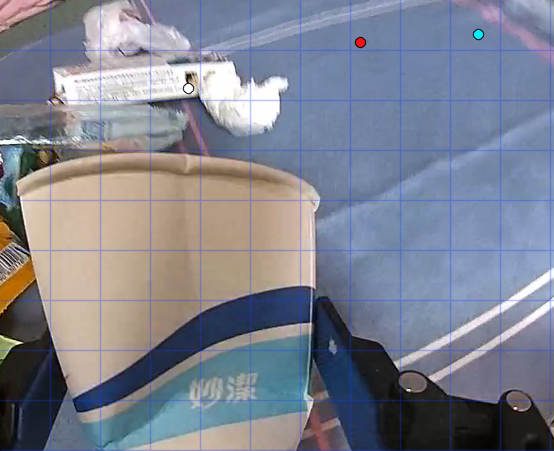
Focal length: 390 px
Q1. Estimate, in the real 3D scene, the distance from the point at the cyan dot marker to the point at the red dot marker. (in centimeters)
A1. Around 12.4 cm.

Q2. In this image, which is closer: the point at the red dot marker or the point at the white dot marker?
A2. The point at the white dot marker is closer to the camera.

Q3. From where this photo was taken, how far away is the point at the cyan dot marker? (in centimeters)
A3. It's about 31.0 cm away.

